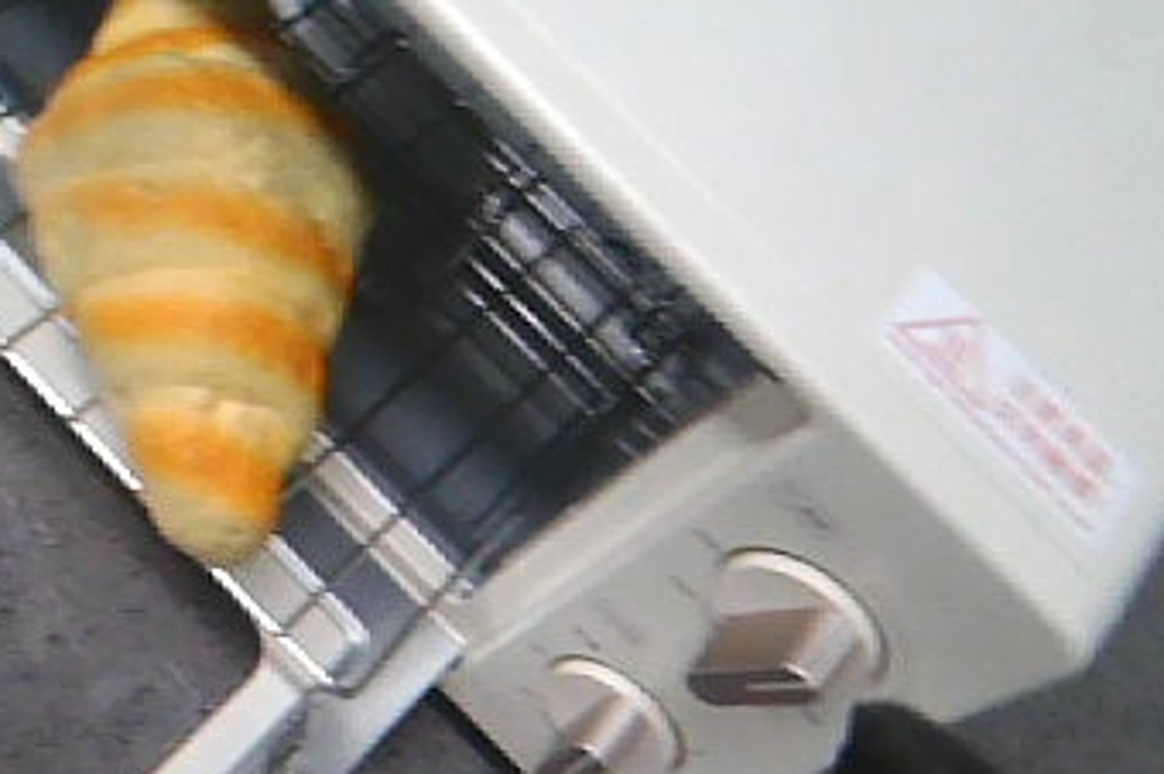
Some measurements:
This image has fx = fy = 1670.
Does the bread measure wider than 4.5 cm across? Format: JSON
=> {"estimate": true}
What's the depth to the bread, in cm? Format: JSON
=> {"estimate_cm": 36.2}
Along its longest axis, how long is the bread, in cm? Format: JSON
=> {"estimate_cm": 11.5}
